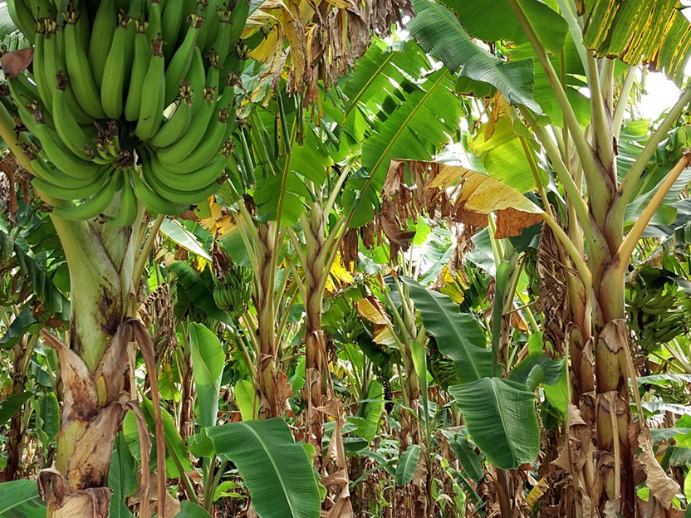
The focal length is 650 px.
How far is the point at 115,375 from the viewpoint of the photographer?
1399 millimetres

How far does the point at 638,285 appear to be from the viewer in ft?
11.8

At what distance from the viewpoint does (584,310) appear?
2.59 meters

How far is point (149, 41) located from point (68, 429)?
817 millimetres

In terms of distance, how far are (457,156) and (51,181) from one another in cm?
237

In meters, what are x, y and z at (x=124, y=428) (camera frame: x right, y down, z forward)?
(-0.97, 0.74, 2.84)

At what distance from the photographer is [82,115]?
4.37 ft

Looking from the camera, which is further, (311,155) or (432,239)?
(432,239)

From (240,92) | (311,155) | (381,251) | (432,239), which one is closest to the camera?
(240,92)

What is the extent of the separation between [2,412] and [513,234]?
9.77 ft

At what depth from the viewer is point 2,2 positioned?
7.89 feet

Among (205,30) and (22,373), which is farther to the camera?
(22,373)

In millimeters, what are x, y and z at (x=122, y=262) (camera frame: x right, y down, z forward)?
(-510, 8, 1472)

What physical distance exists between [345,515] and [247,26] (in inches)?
83.2

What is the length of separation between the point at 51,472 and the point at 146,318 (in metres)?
2.82

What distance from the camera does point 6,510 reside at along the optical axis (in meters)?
1.67

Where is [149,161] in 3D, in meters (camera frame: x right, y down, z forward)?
(-0.43, -0.21, 1.41)

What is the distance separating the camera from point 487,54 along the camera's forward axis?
247 cm

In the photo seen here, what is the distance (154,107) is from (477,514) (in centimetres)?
423

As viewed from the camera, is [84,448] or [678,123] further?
[678,123]

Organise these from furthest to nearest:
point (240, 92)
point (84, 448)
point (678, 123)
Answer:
1. point (678, 123)
2. point (240, 92)
3. point (84, 448)

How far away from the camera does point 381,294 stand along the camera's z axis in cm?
579

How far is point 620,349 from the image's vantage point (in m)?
2.20
